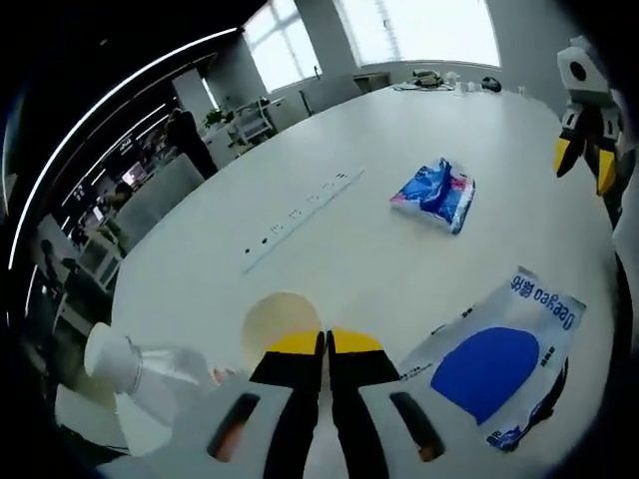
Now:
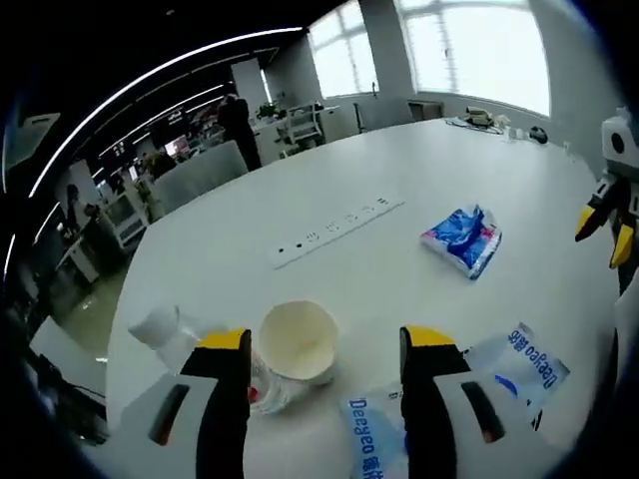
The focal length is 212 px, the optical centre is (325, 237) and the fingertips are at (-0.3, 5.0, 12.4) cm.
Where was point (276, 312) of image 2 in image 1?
[252, 314]
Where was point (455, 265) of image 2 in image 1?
[434, 222]
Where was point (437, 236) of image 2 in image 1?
[407, 197]
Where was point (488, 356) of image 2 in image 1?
[494, 311]
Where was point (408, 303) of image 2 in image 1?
[391, 273]
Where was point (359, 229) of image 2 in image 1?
[324, 208]
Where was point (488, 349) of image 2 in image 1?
[493, 303]
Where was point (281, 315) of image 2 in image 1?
[256, 315]
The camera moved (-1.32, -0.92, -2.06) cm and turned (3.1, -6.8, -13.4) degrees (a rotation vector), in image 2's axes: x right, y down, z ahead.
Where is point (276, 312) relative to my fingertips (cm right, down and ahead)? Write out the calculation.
In image 1: (252, 314)
Lens distortion: too large to triangulate
Depth ~ 17.3 cm
Right of the camera ~ -4.3 cm
Down from the camera ~ 6.6 cm
Offset = (right, down, depth) - fingertips = (-4.3, 6.6, 17.3) - (-0.3, 5.0, 12.4) = (-4.0, 1.6, 4.9) cm
Is that point where the fingertips would close? no
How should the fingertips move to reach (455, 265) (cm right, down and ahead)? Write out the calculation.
In image 1: (434, 222)
Lens distortion: too large to triangulate
Depth ~ 25.2 cm
Right of the camera ~ 18.1 cm
Down from the camera ~ 4.0 cm
Offset = (right, down, depth) - fingertips = (18.1, 4.0, 25.2) - (-0.3, 5.0, 12.4) = (18.4, -1.0, 12.8) cm
Is that point where the fingertips would close? no
